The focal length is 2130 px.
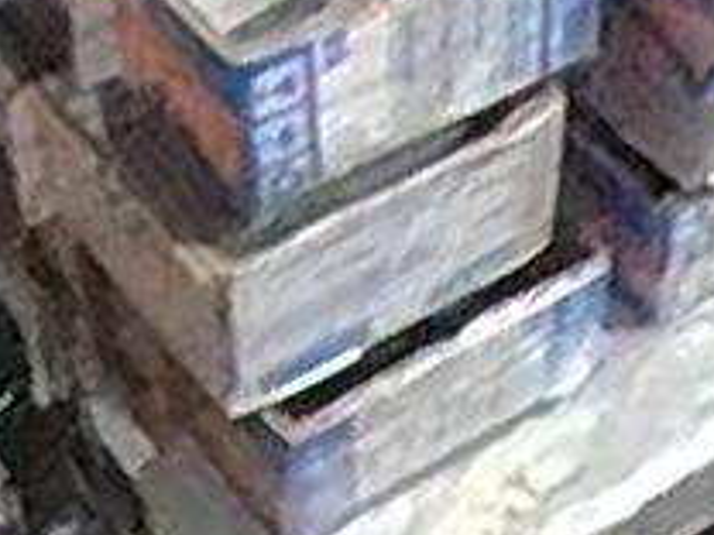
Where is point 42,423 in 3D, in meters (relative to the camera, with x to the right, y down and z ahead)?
(-0.127, 0.063, 0.852)

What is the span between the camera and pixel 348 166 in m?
0.75

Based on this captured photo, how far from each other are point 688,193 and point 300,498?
0.656 feet

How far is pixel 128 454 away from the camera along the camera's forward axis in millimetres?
870

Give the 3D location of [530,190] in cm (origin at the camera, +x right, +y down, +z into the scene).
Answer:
(6.5, -2.9, 81.1)

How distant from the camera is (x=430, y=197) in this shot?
0.78 meters

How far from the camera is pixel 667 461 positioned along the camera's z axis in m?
0.88

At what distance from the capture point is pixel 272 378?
2.596 ft

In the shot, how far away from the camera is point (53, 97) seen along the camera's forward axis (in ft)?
2.66

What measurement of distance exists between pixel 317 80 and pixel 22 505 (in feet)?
0.81

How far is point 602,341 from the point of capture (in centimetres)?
89.2

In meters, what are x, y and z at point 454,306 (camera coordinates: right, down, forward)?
(0.037, 0.015, 0.826)

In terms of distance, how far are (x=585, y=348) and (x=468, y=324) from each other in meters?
0.08

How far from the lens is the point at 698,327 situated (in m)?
0.92

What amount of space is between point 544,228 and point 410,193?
0.07 meters

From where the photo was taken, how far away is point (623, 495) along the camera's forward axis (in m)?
0.86
